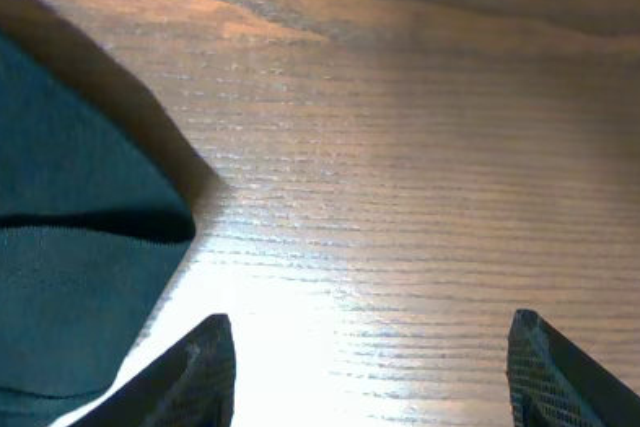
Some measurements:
Q: Need depth of the garment seen at <8, 286> from the camera.
A: 6.7 inches
Q: With respect to the gripper, is the garment seen at <8, 286> located on the left or on the right?
A: left
